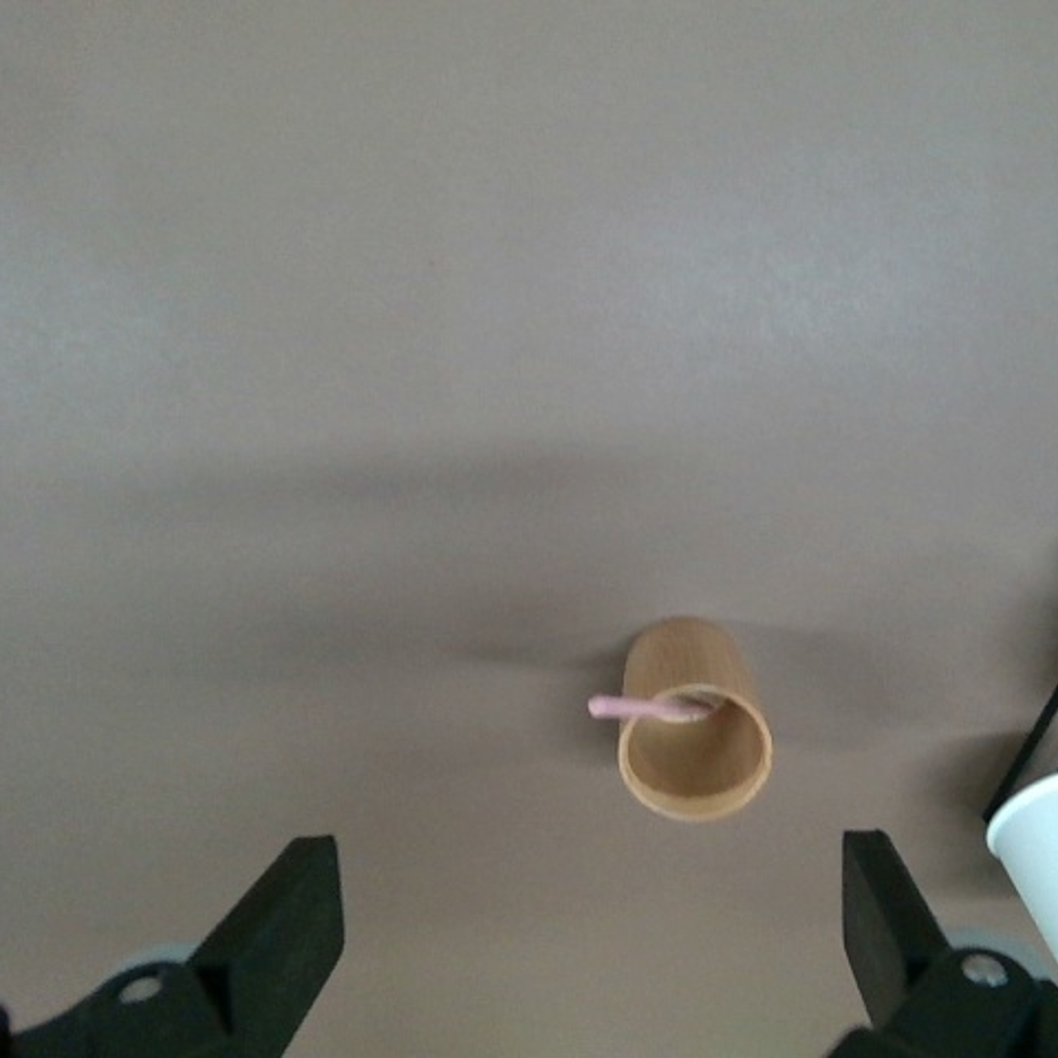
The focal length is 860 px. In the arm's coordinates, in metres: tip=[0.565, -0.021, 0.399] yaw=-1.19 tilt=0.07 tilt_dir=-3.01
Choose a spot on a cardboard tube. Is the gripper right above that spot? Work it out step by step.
Cardboard tube: pixel (697, 770)
Where the gripper would land: (639, 511)
Error right in the picture ≈ 0.034 m
Error up in the picture ≈ -0.143 m
Picture right, in the arm's axes = (cos(yaw), sin(yaw)) = (cos(-1.19), sin(-1.19)) = (0.372, -0.928)
Picture up, in the arm's axes = (-sin(yaw), cos(yaw)) = (0.928, 0.372)
Move = error right * picture right + error up * picture up = 0.034 * (0.372, -0.928) + (-0.143) * (0.928, 0.372) = (-0.120, -0.085) m
New position = tip + move = (0.565, -0.021) + (-0.120, -0.085) = (0.445, -0.106) m
Length of the move = sqrt((-0.120)^2 + (-0.085)^2) = 0.147 m
Lined up (within 0.02 m)? 0.147 >= 0.02, so no
